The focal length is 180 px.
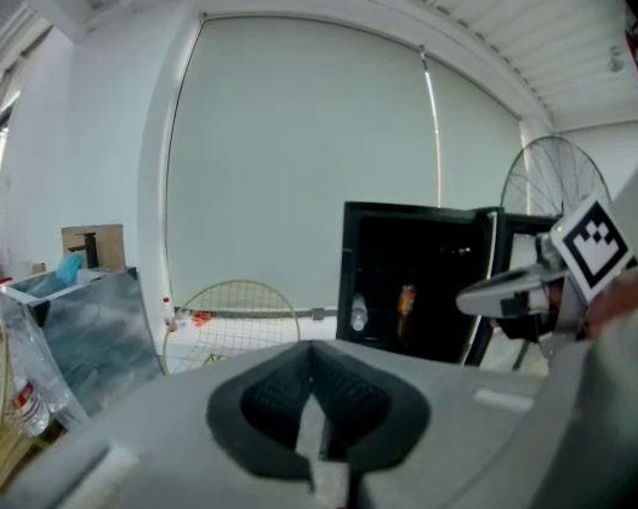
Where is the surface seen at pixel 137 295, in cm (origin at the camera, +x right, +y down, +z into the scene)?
(-84.8, 19.8, 63.2)

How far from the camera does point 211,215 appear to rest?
90.1 centimetres

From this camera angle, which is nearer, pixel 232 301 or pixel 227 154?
pixel 227 154

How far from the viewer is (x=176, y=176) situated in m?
0.824

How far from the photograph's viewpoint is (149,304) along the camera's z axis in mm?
716

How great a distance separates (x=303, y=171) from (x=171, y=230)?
2.724 feet

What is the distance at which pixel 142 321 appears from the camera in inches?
25.52

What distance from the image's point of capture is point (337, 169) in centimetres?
97.1

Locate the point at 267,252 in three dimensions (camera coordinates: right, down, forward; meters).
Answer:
(-0.283, -0.010, 0.989)

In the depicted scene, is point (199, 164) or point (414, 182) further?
point (414, 182)

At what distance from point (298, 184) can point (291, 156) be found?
161mm

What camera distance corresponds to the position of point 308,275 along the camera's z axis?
1.049 meters

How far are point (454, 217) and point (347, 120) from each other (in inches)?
34.92

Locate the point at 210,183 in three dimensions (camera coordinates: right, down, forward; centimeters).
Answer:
(-58.9, -39.0, 87.0)

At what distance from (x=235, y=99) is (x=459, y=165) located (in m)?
1.578

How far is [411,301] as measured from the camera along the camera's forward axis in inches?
26.19

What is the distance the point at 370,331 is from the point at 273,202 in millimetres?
777

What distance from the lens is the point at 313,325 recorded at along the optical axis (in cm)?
108.1

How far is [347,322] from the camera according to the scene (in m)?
0.448

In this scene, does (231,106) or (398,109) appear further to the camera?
(398,109)

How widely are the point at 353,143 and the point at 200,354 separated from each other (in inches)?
56.35
